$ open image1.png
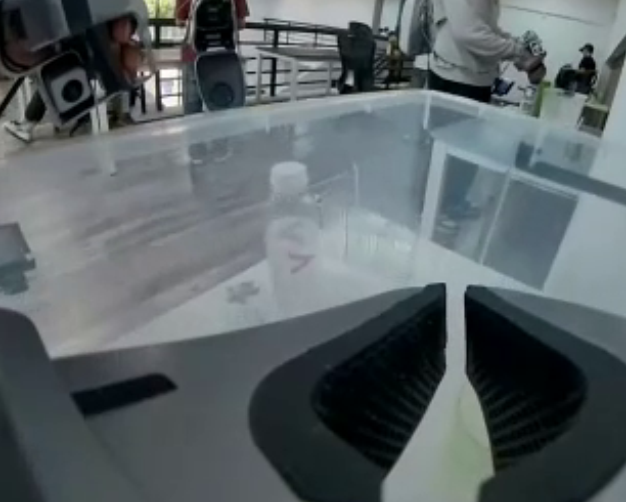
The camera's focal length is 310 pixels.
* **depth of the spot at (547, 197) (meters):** 0.24
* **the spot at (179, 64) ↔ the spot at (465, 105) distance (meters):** 2.32
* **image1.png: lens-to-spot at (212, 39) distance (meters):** 1.70
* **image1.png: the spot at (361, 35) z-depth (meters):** 2.47
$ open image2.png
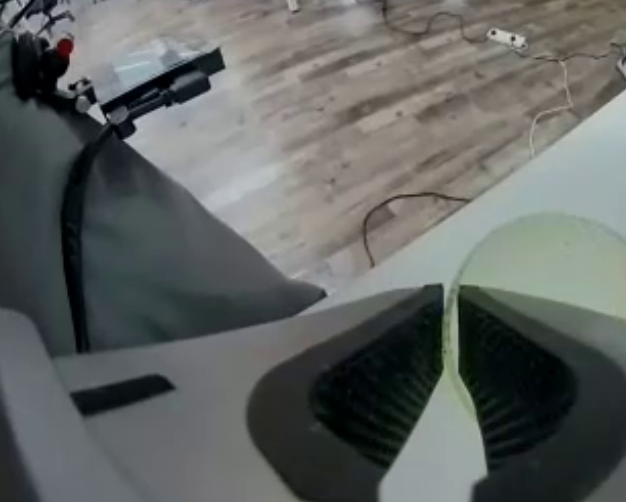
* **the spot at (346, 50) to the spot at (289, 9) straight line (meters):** 0.80
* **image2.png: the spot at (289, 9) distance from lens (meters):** 1.86
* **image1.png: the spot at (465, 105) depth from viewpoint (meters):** 0.26
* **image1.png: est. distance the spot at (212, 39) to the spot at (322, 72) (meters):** 2.60
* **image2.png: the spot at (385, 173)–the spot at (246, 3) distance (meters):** 2.05
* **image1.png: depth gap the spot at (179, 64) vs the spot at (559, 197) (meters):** 1.75
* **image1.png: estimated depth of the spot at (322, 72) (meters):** 3.91
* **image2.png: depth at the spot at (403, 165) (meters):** 1.11
